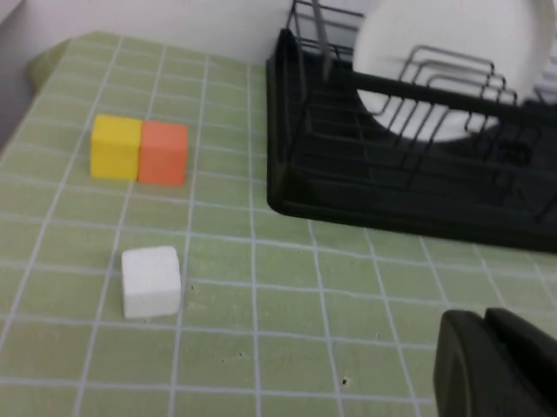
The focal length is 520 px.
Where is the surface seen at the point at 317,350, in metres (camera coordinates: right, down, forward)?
(0.028, 0.091, 0.355)

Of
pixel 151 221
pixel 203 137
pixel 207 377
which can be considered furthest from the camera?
pixel 203 137

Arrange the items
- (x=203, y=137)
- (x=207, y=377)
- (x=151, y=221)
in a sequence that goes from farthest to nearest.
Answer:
(x=203, y=137)
(x=151, y=221)
(x=207, y=377)

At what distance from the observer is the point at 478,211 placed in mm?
475

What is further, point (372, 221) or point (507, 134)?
point (507, 134)

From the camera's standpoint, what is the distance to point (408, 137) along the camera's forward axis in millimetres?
566

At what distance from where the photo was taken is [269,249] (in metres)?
0.419

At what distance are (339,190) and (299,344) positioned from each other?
0.483 feet

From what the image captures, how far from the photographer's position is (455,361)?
0.099 metres

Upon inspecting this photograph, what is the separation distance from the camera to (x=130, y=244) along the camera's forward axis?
394 millimetres

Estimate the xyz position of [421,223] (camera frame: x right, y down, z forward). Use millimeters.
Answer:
(129, 7, 465)

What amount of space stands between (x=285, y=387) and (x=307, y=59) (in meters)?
0.443

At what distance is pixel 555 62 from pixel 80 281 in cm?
67.4

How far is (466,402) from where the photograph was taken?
0.089m

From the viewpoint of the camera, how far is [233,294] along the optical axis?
1.236 feet

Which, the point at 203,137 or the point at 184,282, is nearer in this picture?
the point at 184,282

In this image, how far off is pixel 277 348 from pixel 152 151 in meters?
0.191

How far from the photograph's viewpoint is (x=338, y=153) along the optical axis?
1.653 feet

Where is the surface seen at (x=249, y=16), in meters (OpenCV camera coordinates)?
(-0.032, -0.244, 0.647)

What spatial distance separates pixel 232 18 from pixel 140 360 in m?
0.464

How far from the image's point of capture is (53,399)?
0.296 m

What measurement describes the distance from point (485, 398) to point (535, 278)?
0.431 metres

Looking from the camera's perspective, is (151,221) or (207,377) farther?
(151,221)
